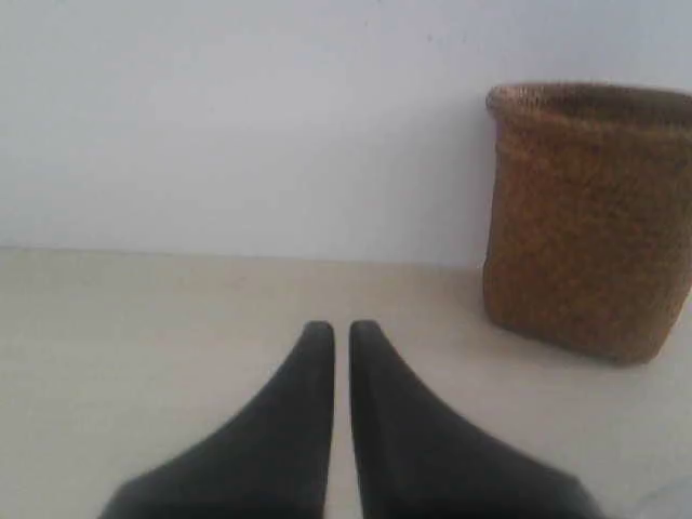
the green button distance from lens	can't see any green button
